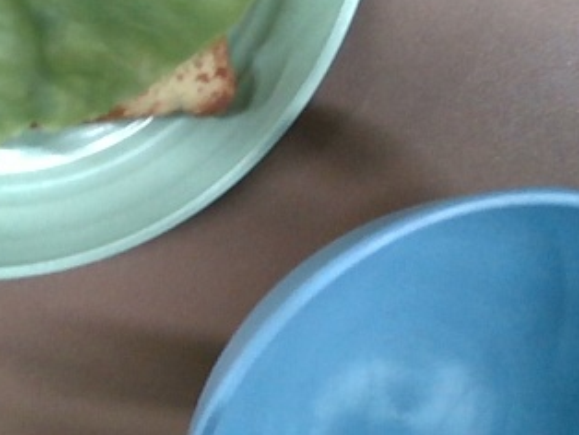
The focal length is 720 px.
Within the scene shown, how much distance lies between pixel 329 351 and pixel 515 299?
4.8 cm

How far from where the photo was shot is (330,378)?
0.626ft

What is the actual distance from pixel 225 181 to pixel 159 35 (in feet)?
0.124

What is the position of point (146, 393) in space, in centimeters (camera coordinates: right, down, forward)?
(-4.5, 5.6, 22.3)

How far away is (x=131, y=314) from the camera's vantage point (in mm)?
214

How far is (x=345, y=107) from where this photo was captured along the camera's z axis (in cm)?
20.2

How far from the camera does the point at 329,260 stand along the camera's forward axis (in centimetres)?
13.8

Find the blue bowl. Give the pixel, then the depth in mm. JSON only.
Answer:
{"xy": [522, 413], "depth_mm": 197}

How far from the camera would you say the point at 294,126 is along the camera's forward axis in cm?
20.2

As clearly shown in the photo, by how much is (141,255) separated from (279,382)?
5.8 cm

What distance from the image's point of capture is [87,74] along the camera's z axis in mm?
161

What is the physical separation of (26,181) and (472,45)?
12.8 centimetres

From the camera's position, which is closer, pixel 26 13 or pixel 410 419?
pixel 26 13

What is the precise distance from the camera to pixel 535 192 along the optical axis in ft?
0.455

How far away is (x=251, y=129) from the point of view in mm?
178

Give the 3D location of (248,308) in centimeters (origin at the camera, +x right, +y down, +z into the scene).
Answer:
(-1.3, 2.8, 21.7)

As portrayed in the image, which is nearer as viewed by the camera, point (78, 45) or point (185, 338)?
point (78, 45)

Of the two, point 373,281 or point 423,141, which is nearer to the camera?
point 373,281
